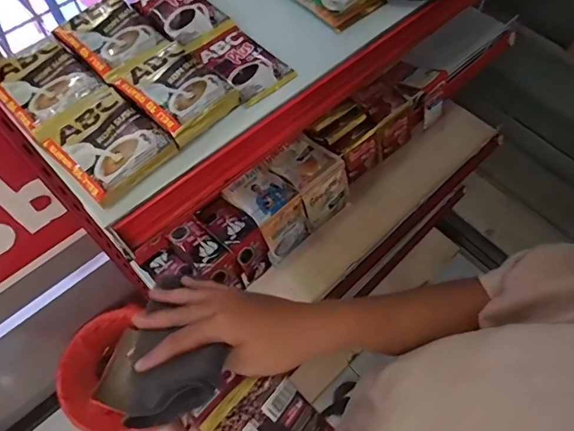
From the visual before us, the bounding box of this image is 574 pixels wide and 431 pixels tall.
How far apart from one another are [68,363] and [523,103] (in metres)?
1.488

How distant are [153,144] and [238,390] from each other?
22.9 centimetres

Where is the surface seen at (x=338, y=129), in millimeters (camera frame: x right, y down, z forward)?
(84, -142, 705)

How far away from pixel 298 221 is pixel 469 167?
21.64 inches

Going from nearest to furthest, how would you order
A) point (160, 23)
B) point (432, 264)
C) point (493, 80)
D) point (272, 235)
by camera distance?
point (160, 23), point (272, 235), point (493, 80), point (432, 264)

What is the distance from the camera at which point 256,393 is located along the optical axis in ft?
1.135

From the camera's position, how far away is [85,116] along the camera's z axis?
41.6 centimetres

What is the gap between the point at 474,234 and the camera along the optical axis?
1.488 m

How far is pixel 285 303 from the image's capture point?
1.258 ft

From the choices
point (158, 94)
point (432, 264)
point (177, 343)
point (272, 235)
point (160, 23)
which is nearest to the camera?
point (177, 343)

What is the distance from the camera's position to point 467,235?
4.903ft

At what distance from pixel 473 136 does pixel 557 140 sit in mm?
560

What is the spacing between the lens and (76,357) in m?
1.100

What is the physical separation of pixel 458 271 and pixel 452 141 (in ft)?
2.076

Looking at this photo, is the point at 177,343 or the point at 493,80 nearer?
the point at 177,343

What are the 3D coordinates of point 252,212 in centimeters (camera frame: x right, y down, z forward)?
(-5.0, -0.4, 63.4)

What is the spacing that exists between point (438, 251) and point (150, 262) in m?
1.115

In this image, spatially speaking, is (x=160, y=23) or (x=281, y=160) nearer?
(x=160, y=23)

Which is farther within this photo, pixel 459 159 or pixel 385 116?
pixel 459 159

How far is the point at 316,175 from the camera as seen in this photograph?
2.181ft

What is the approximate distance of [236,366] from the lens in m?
0.339

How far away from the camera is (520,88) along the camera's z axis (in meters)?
1.293

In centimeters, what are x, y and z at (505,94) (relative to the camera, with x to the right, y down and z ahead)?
(65.3, -36.0, 128.5)
